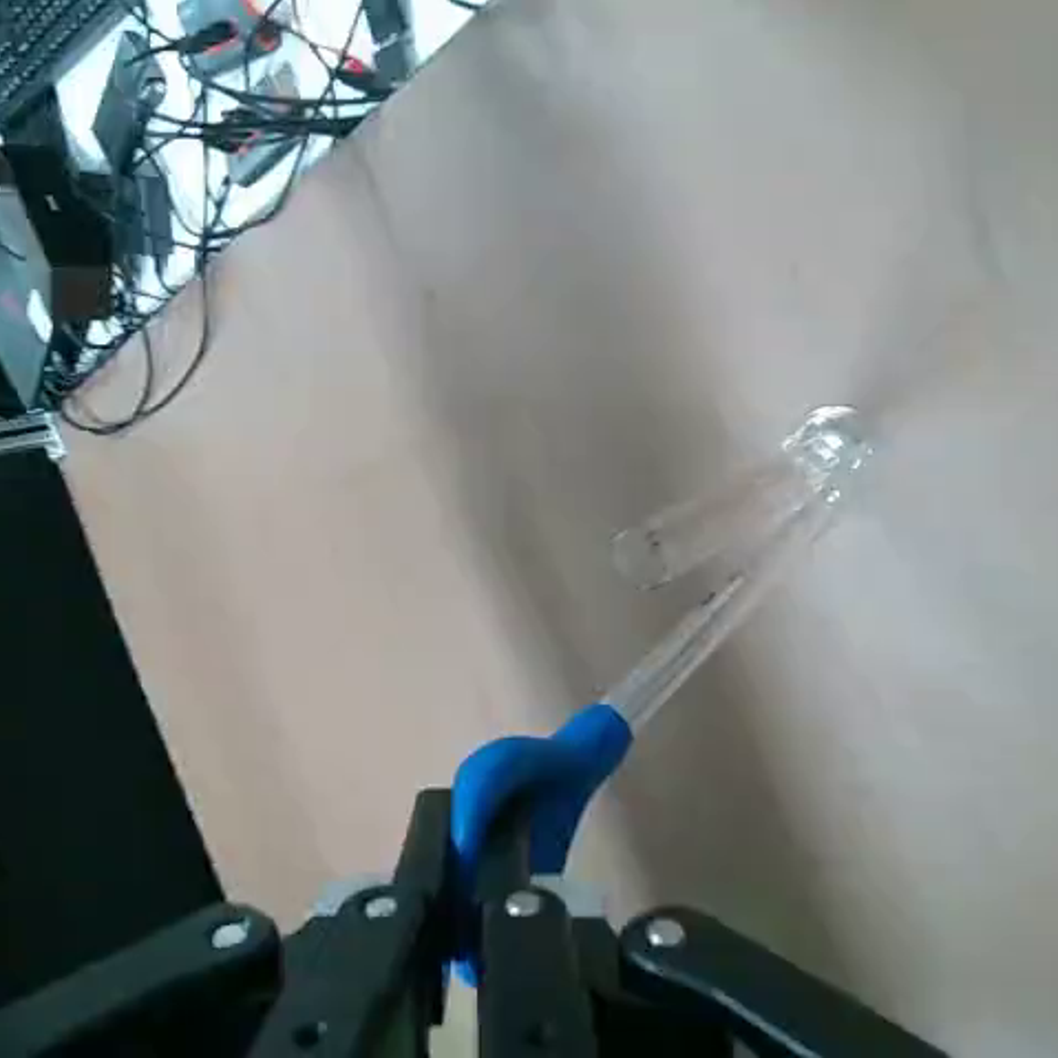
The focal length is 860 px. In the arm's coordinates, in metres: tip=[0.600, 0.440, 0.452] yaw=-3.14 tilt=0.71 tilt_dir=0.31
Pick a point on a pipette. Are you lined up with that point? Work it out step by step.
Pipette: at (544, 776)
Going straight down, the gripper lands at: (632, 715)
Offset right in the picture: about 0.008 m (as if seen from straight overhead; perspective puts the point's pixel left of the landing spot)
Offset up in the picture: about 0.010 m (as if seen from straight overhead; perspective puts the point's pixel below the landing spot)
Picture right, in the arm's axes = (cos(yaw), sin(yaw)) = (cos(-3.14), sin(-3.14)) = (-1.000, -0.002)
Picture up, in the arm's axes = (-sin(yaw), cos(yaw)) = (0.002, -1.000)
Move = offset right * picture right + offset up * picture up = 0.008 * (-1.000, -0.002) + 0.010 * (0.002, -1.000) = (-0.008, -0.010) m
Target = tip + move = (0.600, 0.440) + (-0.008, -0.010) = (0.592, 0.430) m
Length of the move = sqrt((-0.008)^2 + (-0.010)^2) = 0.013 m
Lined up (within 0.02 m)? 0.013 < 0.02, so yes
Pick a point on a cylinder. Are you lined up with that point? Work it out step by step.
Cylinder: at (741, 506)
Going straight down, the gripper lands at: (632, 715)
Offset right in the picture: about -0.096 m (as if seen from straight overhead; perspective puts the point's pixel right of the landing spot)
Offset up in the picture: about -0.029 m (as if seen from straight overhead; perspective puts the point's pixel above the landing spot)
Picture right, in the arm's axes = (cos(yaw), sin(yaw)) = (cos(-3.14), sin(-3.14)) = (-1.000, -0.002)
Picture up, in the arm's axes = (-sin(yaw), cos(yaw)) = (0.002, -1.000)
Move = offset right * picture right + offset up * picture up = -0.096 * (-1.000, -0.002) + (-0.029) * (0.002, -1.000) = (0.096, 0.029) m
Target = tip + move = (0.600, 0.440) + (0.096, 0.029) = (0.696, 0.469) m
Length of the move = sqrt(0.096^2 + 0.029^2) = 0.100 m
Lined up (within 0.02 m)? 0.100 >= 0.02, so no
